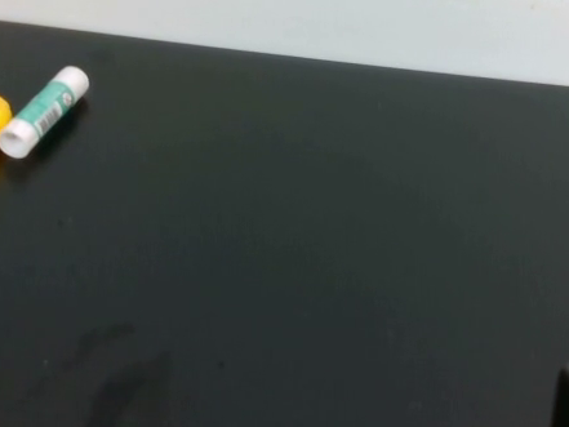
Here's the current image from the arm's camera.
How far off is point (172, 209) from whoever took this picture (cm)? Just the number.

52.2

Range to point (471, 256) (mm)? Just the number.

523

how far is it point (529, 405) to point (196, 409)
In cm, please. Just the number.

18.3

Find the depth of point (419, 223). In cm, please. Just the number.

54.2

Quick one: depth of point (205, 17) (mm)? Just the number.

725

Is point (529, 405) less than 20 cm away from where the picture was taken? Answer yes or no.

No.

